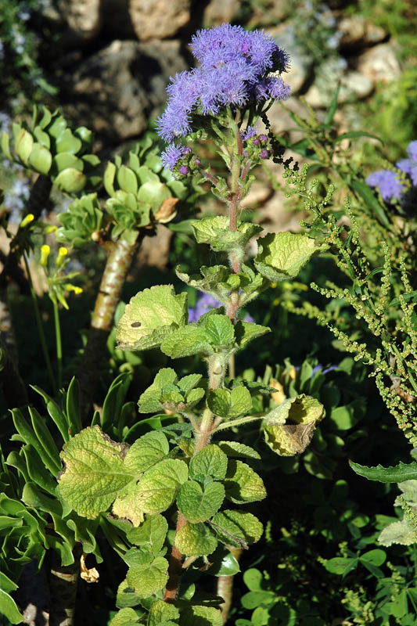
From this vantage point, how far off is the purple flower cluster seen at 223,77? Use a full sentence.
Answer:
Looking through the camera, the purple flower cluster seen at 223,77 is about 82 cm away.
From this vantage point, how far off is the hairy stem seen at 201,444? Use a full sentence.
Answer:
Looking through the camera, the hairy stem seen at 201,444 is about 88 cm away.
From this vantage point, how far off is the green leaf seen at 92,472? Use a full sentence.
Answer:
Looking through the camera, the green leaf seen at 92,472 is about 87 cm away.
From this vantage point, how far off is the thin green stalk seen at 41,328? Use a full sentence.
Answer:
Looking through the camera, the thin green stalk seen at 41,328 is about 118 cm away.
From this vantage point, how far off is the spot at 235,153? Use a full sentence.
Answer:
Looking through the camera, the spot at 235,153 is about 85 cm away.
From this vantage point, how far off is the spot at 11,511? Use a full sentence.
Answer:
Looking through the camera, the spot at 11,511 is about 89 cm away.
